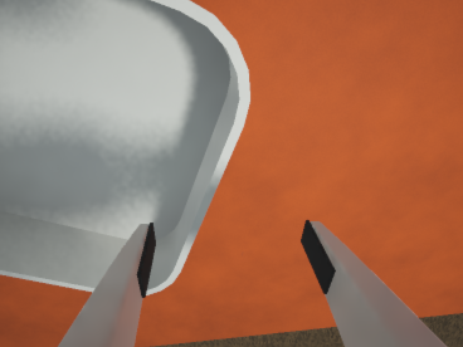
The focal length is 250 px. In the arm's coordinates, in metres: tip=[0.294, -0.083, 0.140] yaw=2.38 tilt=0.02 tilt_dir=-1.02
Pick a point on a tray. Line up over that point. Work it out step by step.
Tray: at (45, 104)
Spot straight below the gripper: (220, 149)
Offset right in the picture ≈ -0.104 m
Offset up in the picture ≈ 0.032 m
Picture right, in the arm's axes = (cos(yaw), sin(yaw)) = (cos(2.38), sin(2.38)) = (-0.724, 0.690)
Picture up, in the arm's axes = (-sin(yaw), cos(yaw)) = (-0.690, -0.724)
Move = offset right · picture right + offset up · picture up = -0.104 · (-0.724, 0.690) + 0.032 · (-0.690, -0.724) = (0.053, -0.095) m
Target = tip + move = (0.294, -0.083) + (0.053, -0.095) = (0.347, -0.178) m
Distance to move = √(0.053² + (-0.095)²) = 0.109 m
Already lined up (within 0.02 m)? 0.109 ≥ 0.02, so no
